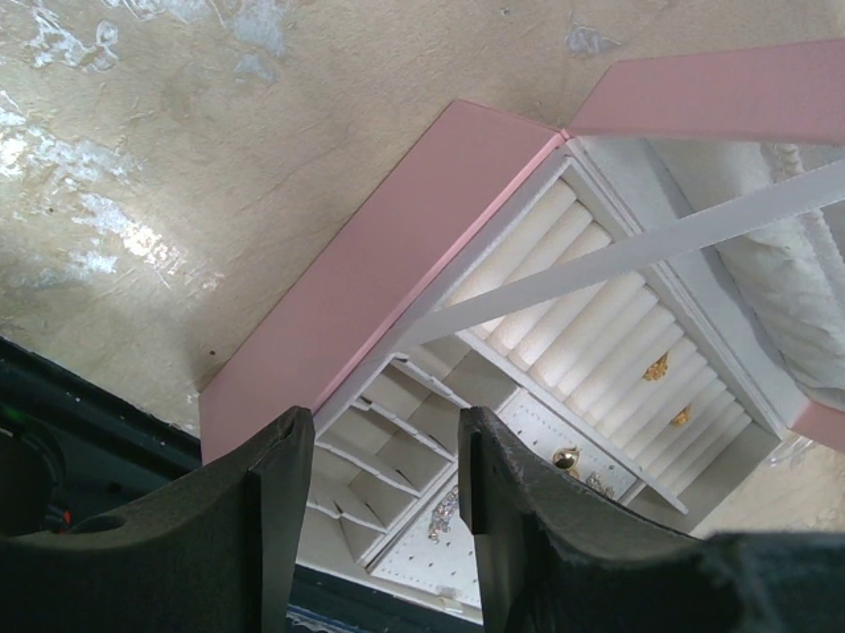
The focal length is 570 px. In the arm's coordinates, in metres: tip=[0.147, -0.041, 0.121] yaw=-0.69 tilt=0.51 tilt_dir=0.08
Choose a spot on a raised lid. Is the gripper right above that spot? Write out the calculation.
Raised lid: pixel (780, 106)
Spot straight below the gripper: (345, 336)
Offset right in the image ~ 0.079 m
Offset up in the image ~ 0.077 m
Image right, in the arm's axes = (cos(yaw), sin(yaw)) = (cos(-0.69), sin(-0.69)) = (0.771, -0.637)
Image up, in the arm's axes = (-sin(yaw), cos(yaw)) = (0.637, 0.771)
Move = offset right * image right + offset up * image up = 0.079 * (0.771, -0.637) + 0.077 * (0.637, 0.771) = (0.110, 0.009) m
Target = tip + move = (0.147, -0.041) + (0.110, 0.009) = (0.257, -0.032) m
Distance to move = sqrt(0.110**2 + 0.009**2) = 0.110 m
Lined up (within 0.02 m)? 0.110 >= 0.02, so no
